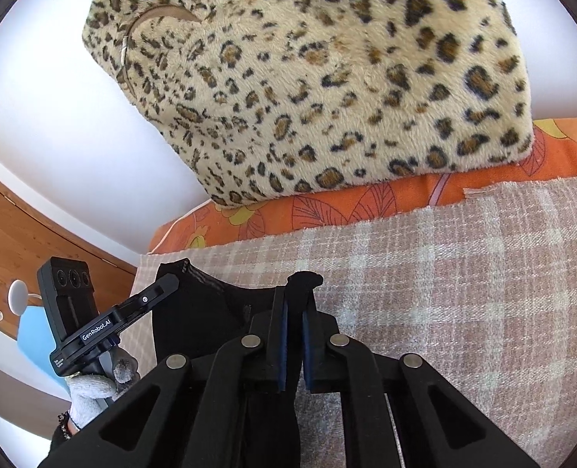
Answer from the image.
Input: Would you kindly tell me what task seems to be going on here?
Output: The gripper seems to be picking up or folding a piece of black fabric.
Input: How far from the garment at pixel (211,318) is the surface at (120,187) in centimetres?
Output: Best guess: 61.5 cm.
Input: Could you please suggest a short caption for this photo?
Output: Gripper holding black fabric on a sofa
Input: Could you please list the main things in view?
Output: Black gripper, black fabric, leopard-print cushion, orange patterned fabric, beige woven cover, gloved hand
